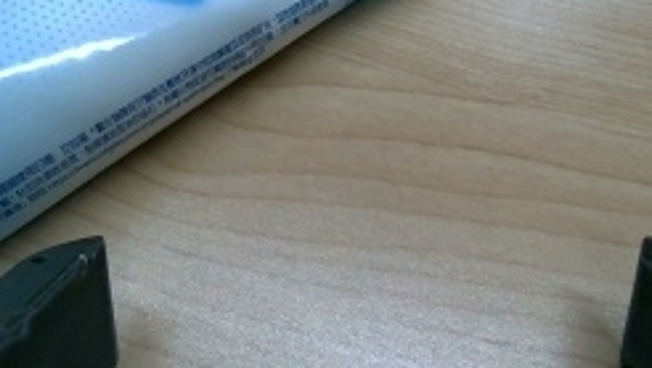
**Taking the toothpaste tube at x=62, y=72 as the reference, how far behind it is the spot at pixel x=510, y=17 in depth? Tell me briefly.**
0.044 m.

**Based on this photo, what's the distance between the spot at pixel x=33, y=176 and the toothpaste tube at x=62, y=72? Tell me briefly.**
Straight line: 0.018 m.

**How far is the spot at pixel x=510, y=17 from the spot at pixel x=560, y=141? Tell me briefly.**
0.037 m

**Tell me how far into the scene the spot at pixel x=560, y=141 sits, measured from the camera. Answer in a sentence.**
That's 0.124 m.

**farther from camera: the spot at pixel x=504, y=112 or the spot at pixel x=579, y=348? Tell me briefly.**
Probably the spot at pixel x=504, y=112.

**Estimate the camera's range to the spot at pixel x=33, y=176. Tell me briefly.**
About 0.098 m.

